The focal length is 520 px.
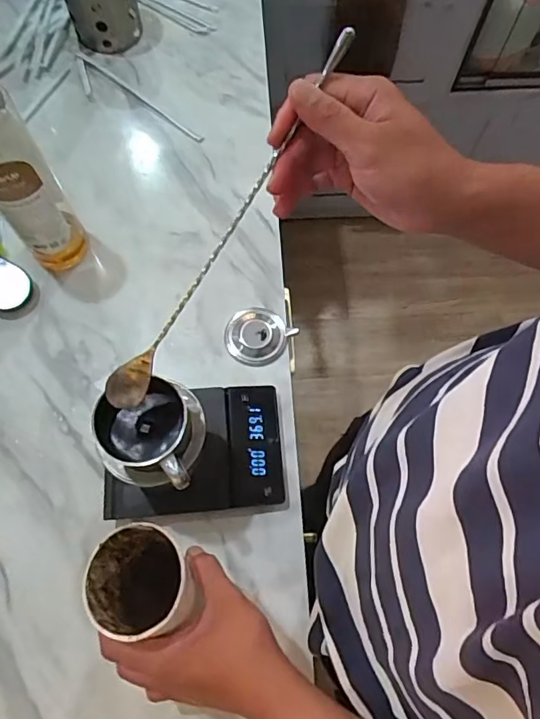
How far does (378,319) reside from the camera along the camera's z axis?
5.079ft

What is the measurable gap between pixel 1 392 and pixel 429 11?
1.009 m

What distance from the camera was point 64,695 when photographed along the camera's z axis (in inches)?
19.49

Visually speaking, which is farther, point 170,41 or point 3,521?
point 170,41

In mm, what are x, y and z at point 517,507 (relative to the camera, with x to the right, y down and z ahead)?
(112, 67, 232)

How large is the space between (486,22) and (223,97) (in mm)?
674

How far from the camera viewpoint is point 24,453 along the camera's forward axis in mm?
573

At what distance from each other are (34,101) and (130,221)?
25.4 cm

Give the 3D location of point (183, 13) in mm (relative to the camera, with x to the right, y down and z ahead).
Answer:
(-138, -557, 826)

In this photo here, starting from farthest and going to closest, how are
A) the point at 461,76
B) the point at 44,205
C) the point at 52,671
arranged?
the point at 461,76
the point at 44,205
the point at 52,671

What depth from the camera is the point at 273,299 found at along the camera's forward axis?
2.110 feet

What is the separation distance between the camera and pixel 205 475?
0.545 m

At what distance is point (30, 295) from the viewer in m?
0.632

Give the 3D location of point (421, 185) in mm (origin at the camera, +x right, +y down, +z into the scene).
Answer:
(93, -107, 312)

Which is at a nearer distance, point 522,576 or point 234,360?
point 522,576

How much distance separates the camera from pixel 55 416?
58.9 cm

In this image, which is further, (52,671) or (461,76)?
(461,76)

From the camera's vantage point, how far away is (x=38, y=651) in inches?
19.94

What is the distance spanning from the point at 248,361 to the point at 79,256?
0.846 feet

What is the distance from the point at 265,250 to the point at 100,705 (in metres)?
0.507

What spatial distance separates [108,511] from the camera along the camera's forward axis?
53.1 cm

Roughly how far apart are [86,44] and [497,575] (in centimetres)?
88.2

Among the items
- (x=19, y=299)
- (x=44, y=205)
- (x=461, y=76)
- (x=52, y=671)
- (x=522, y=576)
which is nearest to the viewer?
(x=522, y=576)
